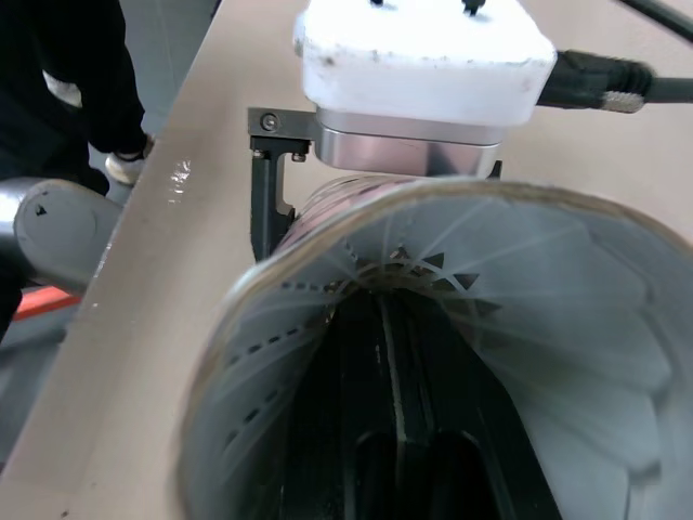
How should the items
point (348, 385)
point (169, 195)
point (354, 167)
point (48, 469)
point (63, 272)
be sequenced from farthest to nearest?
point (63, 272) > point (169, 195) > point (48, 469) > point (354, 167) > point (348, 385)

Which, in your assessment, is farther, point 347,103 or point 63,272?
point 63,272

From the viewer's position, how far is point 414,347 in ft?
0.224

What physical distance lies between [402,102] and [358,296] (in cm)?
3.6

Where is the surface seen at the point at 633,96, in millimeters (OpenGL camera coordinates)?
(62, 36, -92)

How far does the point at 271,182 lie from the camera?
0.463 ft

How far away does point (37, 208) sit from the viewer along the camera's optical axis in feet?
1.064

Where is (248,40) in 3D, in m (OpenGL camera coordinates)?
(-0.064, 0.139, -0.267)

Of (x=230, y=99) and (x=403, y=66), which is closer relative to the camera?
(x=403, y=66)

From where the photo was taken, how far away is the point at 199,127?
0.236 m

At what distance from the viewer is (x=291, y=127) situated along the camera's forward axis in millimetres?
131

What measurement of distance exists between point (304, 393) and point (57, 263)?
1.147 feet

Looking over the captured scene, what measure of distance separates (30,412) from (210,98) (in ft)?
0.592

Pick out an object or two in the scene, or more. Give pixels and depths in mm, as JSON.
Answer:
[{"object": "fragile shuttlecock", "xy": [540, 326], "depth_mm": 87}]

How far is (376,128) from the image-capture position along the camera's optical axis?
7.9 cm

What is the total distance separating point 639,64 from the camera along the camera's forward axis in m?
0.092

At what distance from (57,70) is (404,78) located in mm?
921

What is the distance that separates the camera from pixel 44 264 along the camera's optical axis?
0.326 metres
